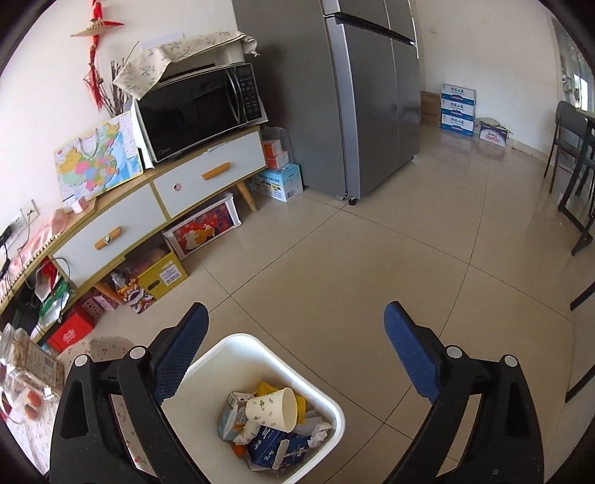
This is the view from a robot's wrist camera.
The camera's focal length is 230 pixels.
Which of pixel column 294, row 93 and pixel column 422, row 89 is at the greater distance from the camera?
Pixel column 422, row 89.
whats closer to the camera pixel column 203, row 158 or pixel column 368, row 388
Pixel column 368, row 388.
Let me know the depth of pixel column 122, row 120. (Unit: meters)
0.616m.
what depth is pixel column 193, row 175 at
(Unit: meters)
0.768m.
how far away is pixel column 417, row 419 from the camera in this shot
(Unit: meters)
0.353m.
